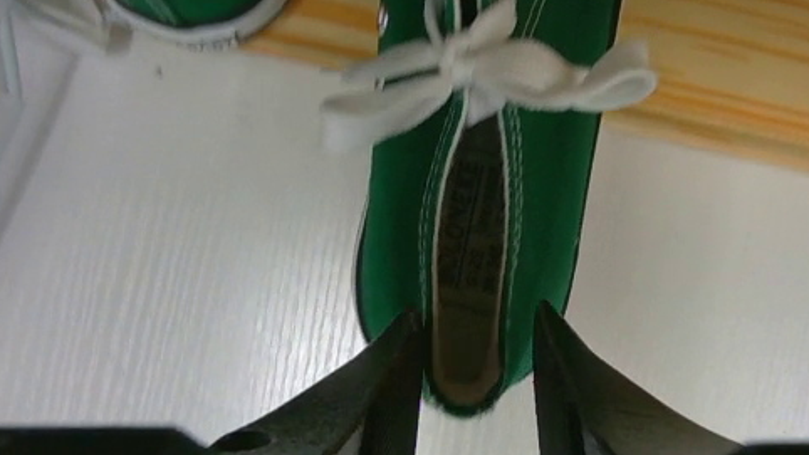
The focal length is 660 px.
If the gripper moves 2 cm in the direction it points, is it still short of the green sneaker located at <480, 118>, or not?
Yes.

